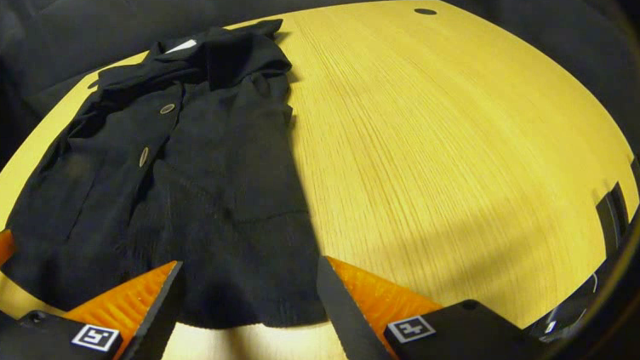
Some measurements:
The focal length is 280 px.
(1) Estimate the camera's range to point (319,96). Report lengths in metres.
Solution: 0.287 m
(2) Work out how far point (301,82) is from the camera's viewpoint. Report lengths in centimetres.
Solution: 31.4 cm
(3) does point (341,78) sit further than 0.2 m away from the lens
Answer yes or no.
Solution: yes
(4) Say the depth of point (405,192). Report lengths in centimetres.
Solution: 19.5 cm
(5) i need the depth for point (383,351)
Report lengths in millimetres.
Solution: 73 mm
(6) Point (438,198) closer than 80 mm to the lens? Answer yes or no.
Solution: no
